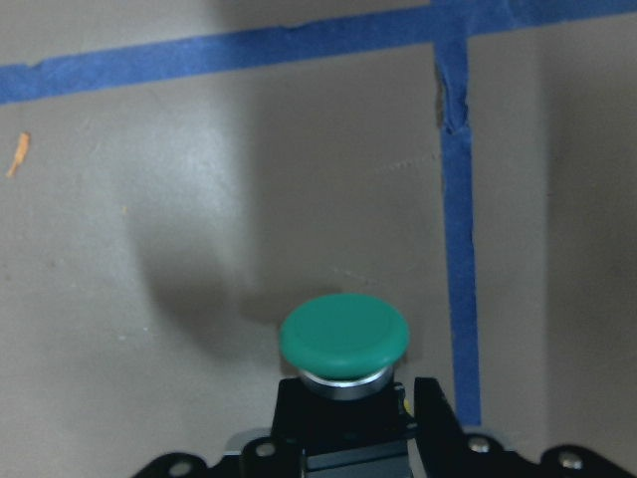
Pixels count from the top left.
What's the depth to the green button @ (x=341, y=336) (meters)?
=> 0.138 meters
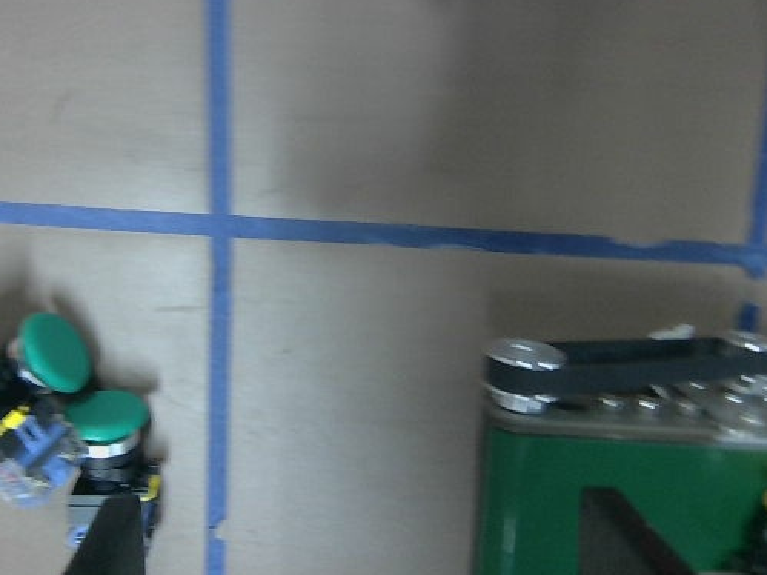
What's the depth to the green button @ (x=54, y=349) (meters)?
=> 0.312 meters
